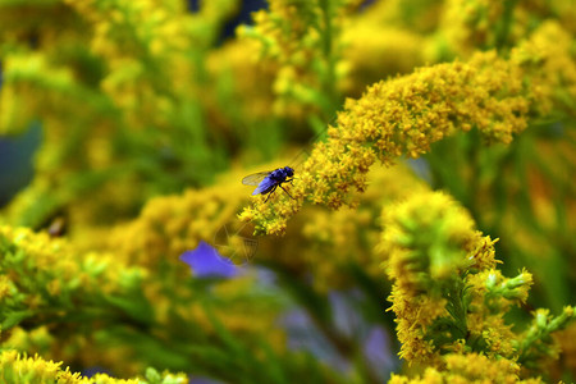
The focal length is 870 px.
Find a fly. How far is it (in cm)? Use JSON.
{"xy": [269, 181], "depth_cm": 12.3}
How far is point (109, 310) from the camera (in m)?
0.142
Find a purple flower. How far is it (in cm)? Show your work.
Location: (209, 263)
Edge pixels: (182, 254), (237, 273)
Size in pixels = sqrt((237 - 182)**2 + (273 - 254)**2) = 58 px
Real size ~ 1.1 cm
Distance from the camera = focal length * real size / size in pixels = 870 * 1.1 / 58 = 16.5 cm
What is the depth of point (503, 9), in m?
0.145
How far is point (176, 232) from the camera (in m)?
0.147
